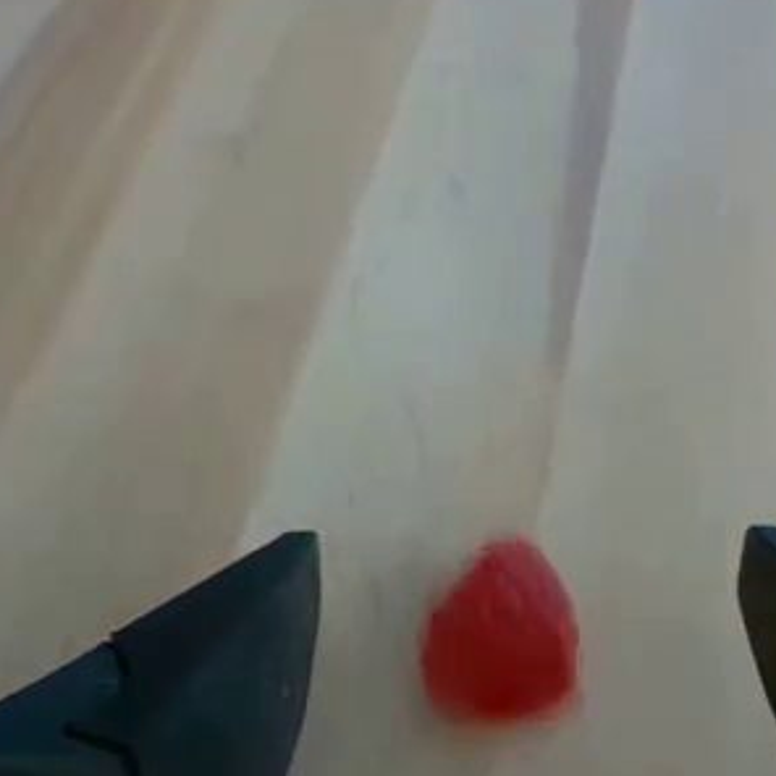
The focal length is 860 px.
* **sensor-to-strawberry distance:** 0.13 m.
